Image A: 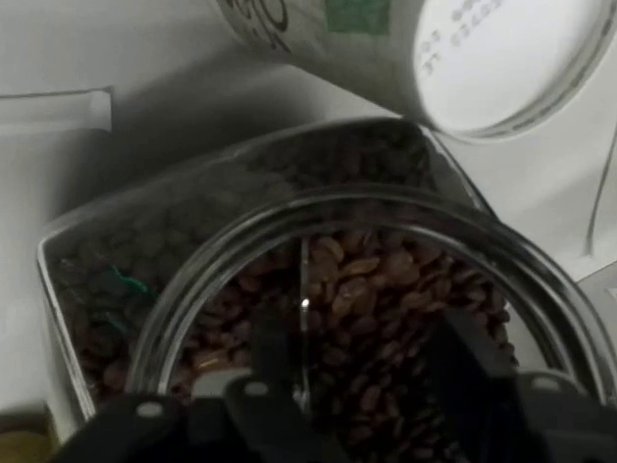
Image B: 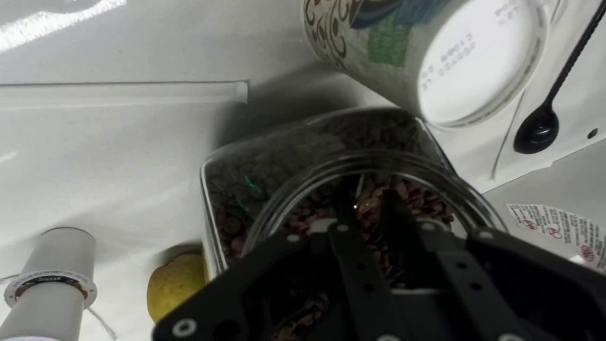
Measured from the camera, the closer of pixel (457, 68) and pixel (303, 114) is pixel (457, 68).
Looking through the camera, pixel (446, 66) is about fourteen centimetres away.
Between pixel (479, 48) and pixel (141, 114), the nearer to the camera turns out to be pixel (479, 48).
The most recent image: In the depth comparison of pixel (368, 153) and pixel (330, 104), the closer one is pixel (368, 153).
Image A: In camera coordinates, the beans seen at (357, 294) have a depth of twenty-two centimetres.
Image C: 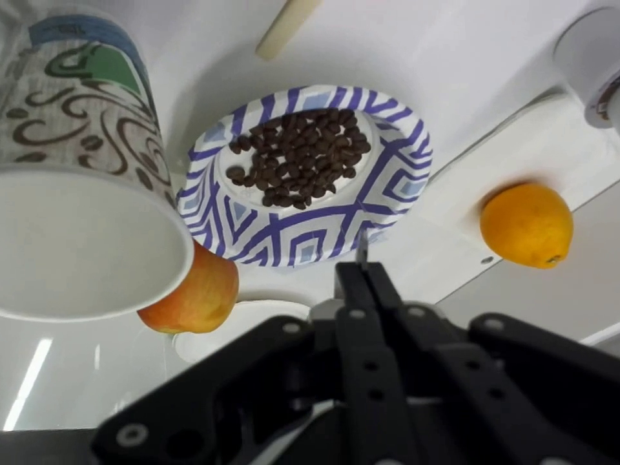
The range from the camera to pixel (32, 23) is eighteen centimetres.
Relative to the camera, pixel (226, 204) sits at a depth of twenty-nine centimetres.
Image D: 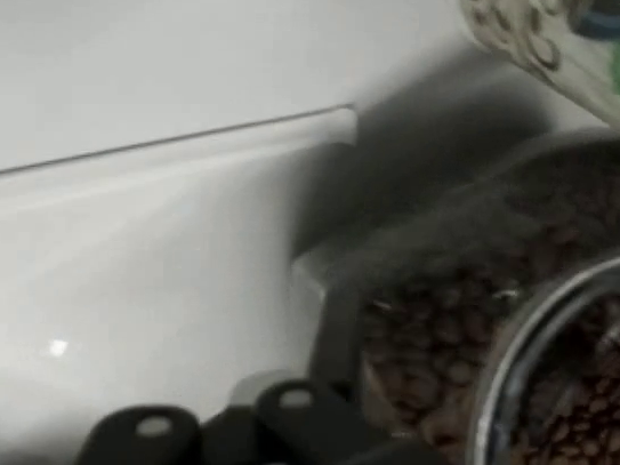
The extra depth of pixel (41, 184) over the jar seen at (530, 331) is six centimetres.
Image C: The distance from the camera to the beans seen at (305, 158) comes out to twenty-nine centimetres.
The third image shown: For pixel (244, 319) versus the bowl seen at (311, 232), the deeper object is pixel (244, 319).
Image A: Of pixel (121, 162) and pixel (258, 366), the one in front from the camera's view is pixel (258, 366).
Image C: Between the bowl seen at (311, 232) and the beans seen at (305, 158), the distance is six centimetres.
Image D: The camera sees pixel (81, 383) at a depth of thirty-three centimetres.
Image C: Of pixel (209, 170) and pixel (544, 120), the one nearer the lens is pixel (209, 170).
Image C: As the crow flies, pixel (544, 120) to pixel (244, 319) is twenty-nine centimetres.
